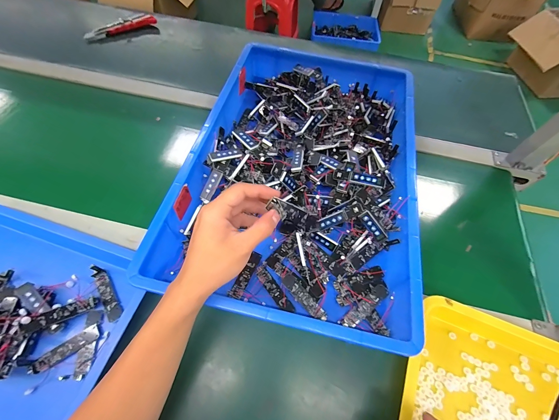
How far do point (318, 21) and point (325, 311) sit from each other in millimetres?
2396

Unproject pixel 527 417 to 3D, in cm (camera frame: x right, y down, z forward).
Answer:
(30.5, 25.5, 32.9)

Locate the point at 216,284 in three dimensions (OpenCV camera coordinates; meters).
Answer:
(-0.064, 0.075, 0.270)

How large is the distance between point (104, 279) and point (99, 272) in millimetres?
12

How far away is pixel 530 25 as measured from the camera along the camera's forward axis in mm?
1940

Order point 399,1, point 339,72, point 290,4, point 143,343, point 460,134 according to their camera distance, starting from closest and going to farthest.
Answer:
point 143,343, point 339,72, point 460,134, point 290,4, point 399,1

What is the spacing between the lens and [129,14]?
0.768 m

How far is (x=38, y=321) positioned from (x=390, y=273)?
478mm

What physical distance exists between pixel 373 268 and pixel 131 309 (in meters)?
0.346

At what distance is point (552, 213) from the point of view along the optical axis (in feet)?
5.657

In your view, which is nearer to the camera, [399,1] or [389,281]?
[389,281]

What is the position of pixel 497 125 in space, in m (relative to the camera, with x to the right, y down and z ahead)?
(0.536, -0.208, 0.655)

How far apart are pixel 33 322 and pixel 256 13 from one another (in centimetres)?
227.2

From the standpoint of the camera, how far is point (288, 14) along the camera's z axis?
5.776 feet

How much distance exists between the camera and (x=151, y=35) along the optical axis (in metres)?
0.755

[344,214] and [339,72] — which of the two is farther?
[339,72]

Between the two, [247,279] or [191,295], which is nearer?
[191,295]

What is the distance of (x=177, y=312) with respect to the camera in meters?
0.260

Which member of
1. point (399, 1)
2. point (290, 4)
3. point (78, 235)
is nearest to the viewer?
point (78, 235)

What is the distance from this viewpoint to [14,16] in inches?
34.09

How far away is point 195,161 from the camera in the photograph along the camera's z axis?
1.397ft

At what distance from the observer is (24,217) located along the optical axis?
451 millimetres

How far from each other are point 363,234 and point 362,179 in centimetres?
8.7
